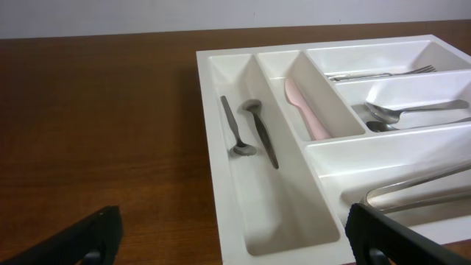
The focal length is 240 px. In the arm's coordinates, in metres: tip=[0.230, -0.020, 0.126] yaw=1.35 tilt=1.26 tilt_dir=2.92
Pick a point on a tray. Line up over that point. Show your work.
Tray: pixel (283, 206)
Where the gripper would land: below the image
Error right in the image: about 0.052 m
Error up in the image: about 0.081 m
Image right, in the arm's axes = (cos(yaw), sin(yaw)) = (cos(1.35), sin(1.35)) = (0.219, 0.976)
Image up, in the arm's axes = (-sin(yaw), cos(yaw)) = (-0.976, 0.219)
Move = error right * image right + error up * image up = 0.052 * (0.219, 0.976) + 0.081 * (-0.976, 0.219) = (-0.068, 0.068) m
New position = tip + move = (0.230, -0.020) + (-0.068, 0.068) = (0.162, 0.048) m
Distance to move = sqrt((-0.068)^2 + 0.068^2) = 0.096 m
Lined up to begin with (within 0.02 m)? 0.096 >= 0.02, so no
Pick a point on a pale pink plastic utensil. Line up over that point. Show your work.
Pale pink plastic utensil: pixel (319, 133)
Where the gripper would land: below the image
Error right in the image: about 0.114 m
Error up in the image: about 0.186 m
Image right, in the arm's axes = (cos(yaw), sin(yaw)) = (cos(1.35), sin(1.35)) = (0.219, 0.976)
Image up, in the arm's axes = (-sin(yaw), cos(yaw)) = (-0.976, 0.219)
Move = error right * image right + error up * image up = 0.114 * (0.219, 0.976) + 0.186 * (-0.976, 0.219) = (-0.157, 0.152) m
New position = tip + move = (0.230, -0.020) + (-0.157, 0.152) = (0.073, 0.132) m
Distance to move = sqrt((-0.157)^2 + 0.152^2) = 0.219 m
Lined up to begin with (within 0.02 m)? 0.219 >= 0.02, so no
